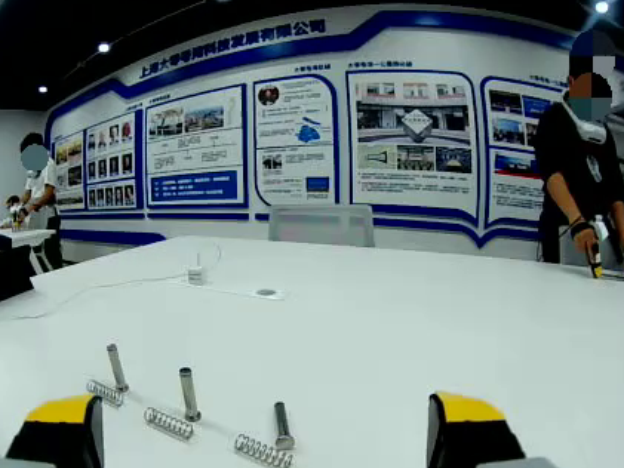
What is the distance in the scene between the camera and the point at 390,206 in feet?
7.205

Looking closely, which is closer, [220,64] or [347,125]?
[347,125]

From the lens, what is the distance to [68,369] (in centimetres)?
28.1

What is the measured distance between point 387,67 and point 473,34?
79.2cm

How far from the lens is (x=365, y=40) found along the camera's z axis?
2.043 m

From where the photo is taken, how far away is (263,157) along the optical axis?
94.71 inches

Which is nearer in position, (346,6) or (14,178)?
(346,6)

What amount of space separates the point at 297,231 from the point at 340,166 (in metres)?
1.129

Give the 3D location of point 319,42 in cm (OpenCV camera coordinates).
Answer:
(11.0, -151.3, 213.7)

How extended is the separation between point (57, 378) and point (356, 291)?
1.864 ft

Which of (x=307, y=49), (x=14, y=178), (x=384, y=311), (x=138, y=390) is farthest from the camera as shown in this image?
(x=14, y=178)

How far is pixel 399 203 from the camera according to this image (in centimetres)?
217.5

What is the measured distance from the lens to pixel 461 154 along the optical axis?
6.507ft

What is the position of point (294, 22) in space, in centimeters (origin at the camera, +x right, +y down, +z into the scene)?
(-7.9, -175.1, 216.1)

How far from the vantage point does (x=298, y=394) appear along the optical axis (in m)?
0.303

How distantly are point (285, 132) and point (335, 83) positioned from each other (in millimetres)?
550

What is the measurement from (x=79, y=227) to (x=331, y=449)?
4316 mm

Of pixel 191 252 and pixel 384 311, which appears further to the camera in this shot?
pixel 191 252

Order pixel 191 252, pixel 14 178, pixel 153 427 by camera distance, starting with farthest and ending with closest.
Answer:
pixel 14 178 → pixel 191 252 → pixel 153 427

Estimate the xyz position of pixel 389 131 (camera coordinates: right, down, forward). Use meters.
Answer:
(0.564, -0.733, 2.110)

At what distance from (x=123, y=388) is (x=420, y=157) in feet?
7.136

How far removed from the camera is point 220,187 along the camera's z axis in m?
2.558

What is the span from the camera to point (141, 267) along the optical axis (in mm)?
792
